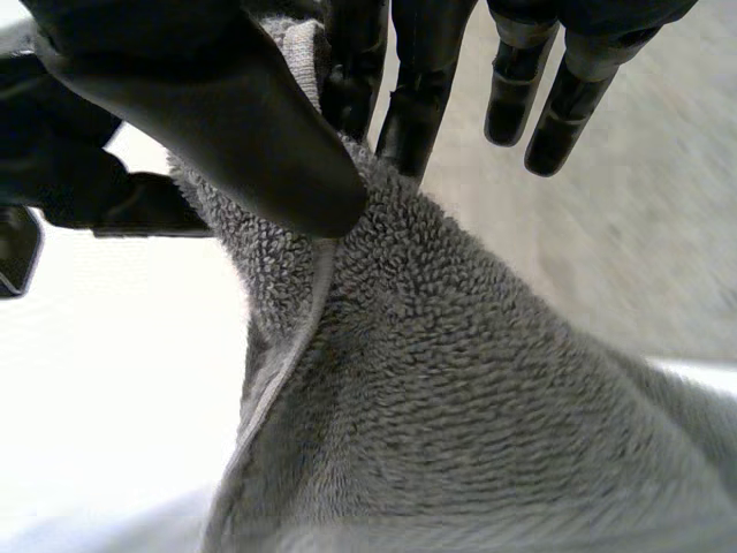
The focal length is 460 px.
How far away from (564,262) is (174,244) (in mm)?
623

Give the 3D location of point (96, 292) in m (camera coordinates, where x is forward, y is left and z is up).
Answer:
(0.681, 0.405, -0.029)

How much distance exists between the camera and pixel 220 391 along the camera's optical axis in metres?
0.538

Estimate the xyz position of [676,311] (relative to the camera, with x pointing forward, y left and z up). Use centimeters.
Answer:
(50.7, -35.2, -4.4)

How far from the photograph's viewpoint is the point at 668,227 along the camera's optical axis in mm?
498

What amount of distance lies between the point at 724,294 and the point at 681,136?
17.4 centimetres

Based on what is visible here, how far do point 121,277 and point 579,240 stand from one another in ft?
2.191

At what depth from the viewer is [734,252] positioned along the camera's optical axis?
0.467 metres

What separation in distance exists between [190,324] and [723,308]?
772mm

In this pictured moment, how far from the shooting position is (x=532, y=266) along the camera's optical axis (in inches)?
23.46

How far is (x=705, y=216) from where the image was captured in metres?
0.477

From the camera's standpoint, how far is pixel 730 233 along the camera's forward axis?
466 millimetres

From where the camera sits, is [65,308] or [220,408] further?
[65,308]

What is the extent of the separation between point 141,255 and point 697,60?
0.783 metres

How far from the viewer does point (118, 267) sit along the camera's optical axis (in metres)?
0.708

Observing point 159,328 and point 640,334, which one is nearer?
point 640,334

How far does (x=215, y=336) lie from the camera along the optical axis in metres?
0.753

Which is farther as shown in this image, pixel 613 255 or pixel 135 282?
pixel 135 282

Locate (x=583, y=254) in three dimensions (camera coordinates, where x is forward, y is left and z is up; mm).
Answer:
(556, -269, 23)

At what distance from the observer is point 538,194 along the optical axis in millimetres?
576

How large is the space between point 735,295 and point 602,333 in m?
0.138
